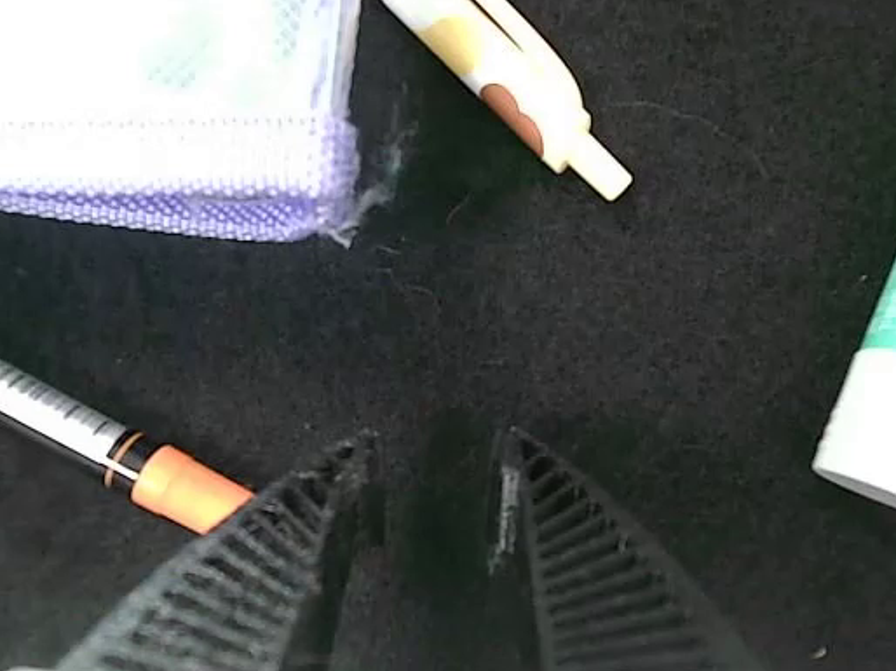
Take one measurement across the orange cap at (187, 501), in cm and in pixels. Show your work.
True size: about 1.0 cm
Edges: (177, 522), (205, 466)
Size in the image = sqrt((205 - 177)^2 + (522 - 466)^2) = 63 px
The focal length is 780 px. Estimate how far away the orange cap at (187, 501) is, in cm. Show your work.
Distance = focal length * true size / size in the image = 780 * 1.0 / 63 = 12.4 cm
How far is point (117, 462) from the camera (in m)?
0.133
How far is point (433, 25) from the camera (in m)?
0.136
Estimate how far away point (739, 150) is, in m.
0.145
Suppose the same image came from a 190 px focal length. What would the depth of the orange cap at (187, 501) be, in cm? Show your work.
Distance = focal length * true size / size in the image = 190 * 1.0 / 63 = 3.0 cm
